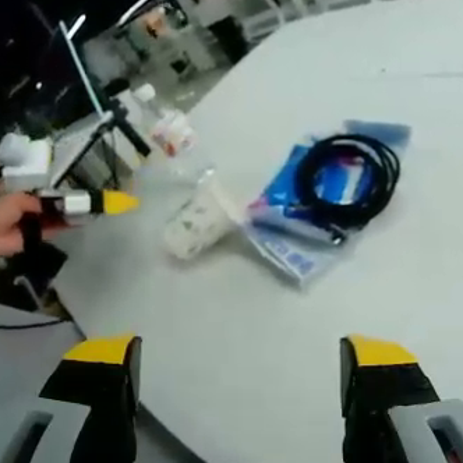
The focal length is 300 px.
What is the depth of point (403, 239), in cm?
23.3
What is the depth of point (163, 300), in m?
0.334
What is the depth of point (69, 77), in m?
0.551
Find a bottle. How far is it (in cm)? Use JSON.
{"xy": [168, 126], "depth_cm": 40.7}
